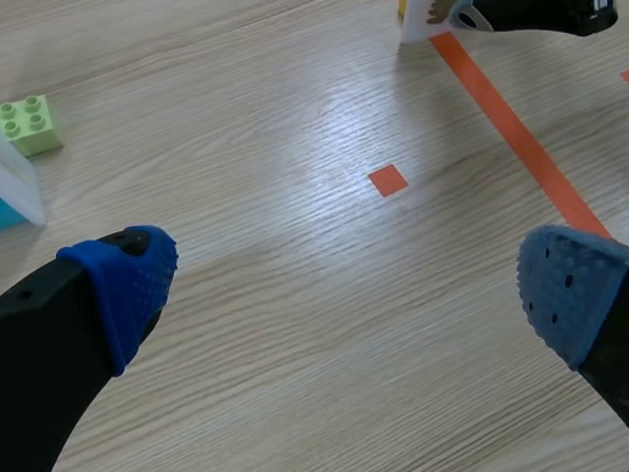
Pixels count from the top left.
**What's the depth to the spot at <398, 303>? (in millimeters) Return JSON.**
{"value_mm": 288}

**Under 600 millimetres from the camera, the spot at <310, 292>? Return JSON.**
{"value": true}

**what is distance of the spot at <231, 288> to the camera
(in millimeters) Return JSON.**
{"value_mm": 290}

**Depth reading at the spot at <532, 450>? (in millimeters) Return JSON.**
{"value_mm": 258}

**Camera-to-spot at <288, 69> range? (in millimeters) Return JSON.**
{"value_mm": 355}

